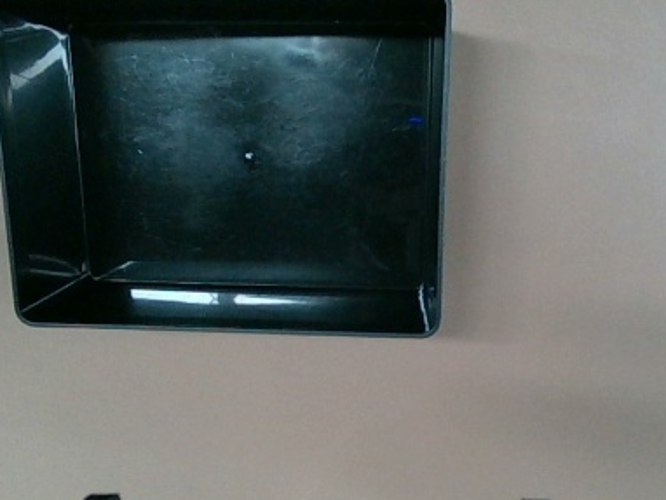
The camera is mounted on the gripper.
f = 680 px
Locate the box with one point. (46, 145)
Determine whether the spot at pixel (637, 32) is positioned at a distance of less than 86 cm from the camera. Yes or no? Yes.
what depth is the spot at pixel (654, 147) at
Measure in centimeters. 54.1 cm.
